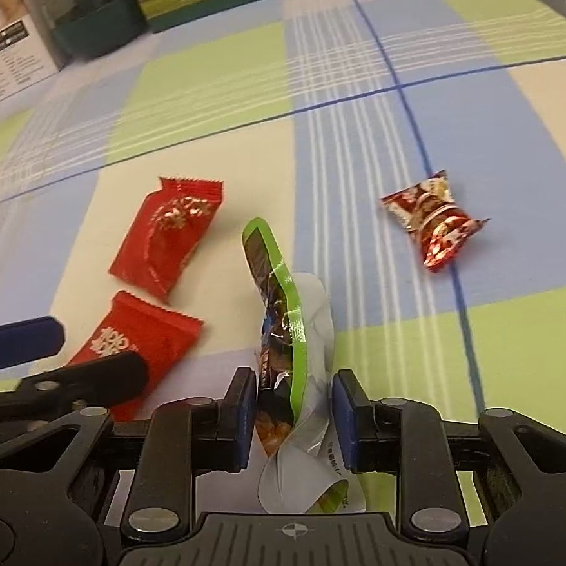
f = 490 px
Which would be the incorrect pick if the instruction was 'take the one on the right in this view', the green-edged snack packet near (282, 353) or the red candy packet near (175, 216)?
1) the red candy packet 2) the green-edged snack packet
1
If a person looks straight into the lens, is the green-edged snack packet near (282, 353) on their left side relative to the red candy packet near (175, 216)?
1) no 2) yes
2
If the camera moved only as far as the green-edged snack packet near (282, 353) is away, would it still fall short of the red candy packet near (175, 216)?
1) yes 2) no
1
